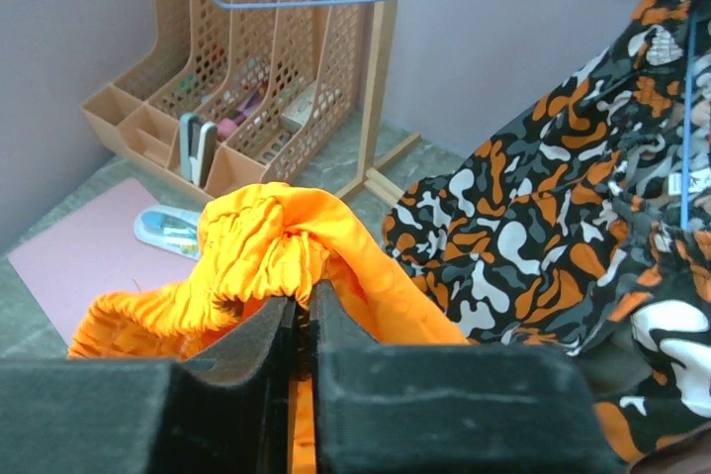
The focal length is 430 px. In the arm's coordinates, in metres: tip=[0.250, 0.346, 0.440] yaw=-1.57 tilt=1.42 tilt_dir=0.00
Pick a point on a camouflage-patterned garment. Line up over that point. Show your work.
Camouflage-patterned garment: pixel (537, 238)
Where the gripper would land: (321, 438)
Error right in the picture ≈ 0.229 m
Error up in the picture ≈ 0.171 m
Picture right, in the arm's axes = (cos(yaw), sin(yaw)) = (cos(-1.57), sin(-1.57)) = (0.001, -1.000)
Picture up, in the arm's axes = (-sin(yaw), cos(yaw)) = (1.000, 0.001)
Move = error right × picture right + error up × picture up = 0.229 × (0.001, -1.000) + 0.171 × (1.000, 0.001) = (0.171, -0.229) m
Goal = tip + move = (0.250, 0.346) + (0.171, -0.229) = (0.421, 0.117) m
Distance to move = √(0.171² + (-0.229)²) = 0.286 m
Lined up already (within 0.02 m)? 0.286 ≥ 0.02, so no
